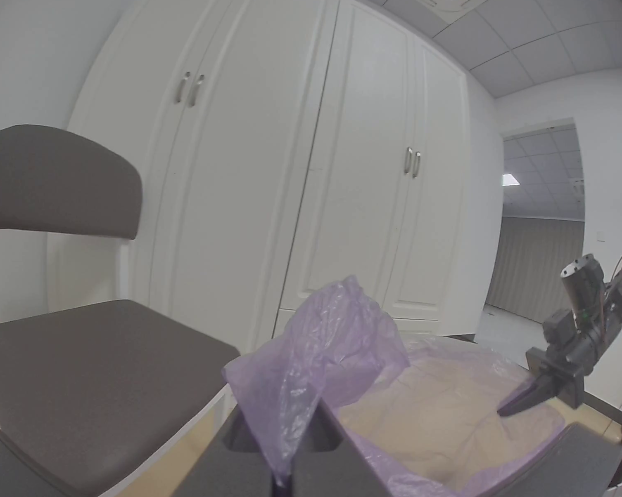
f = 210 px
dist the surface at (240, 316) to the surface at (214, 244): 23.3 centimetres.
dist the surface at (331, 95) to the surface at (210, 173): 47.5 centimetres.
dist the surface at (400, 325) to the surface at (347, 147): 69.6 centimetres.
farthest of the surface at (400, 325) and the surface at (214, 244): The surface at (400, 325).
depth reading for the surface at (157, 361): 24.9 centimetres.
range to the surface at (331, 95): 63.4 centimetres.
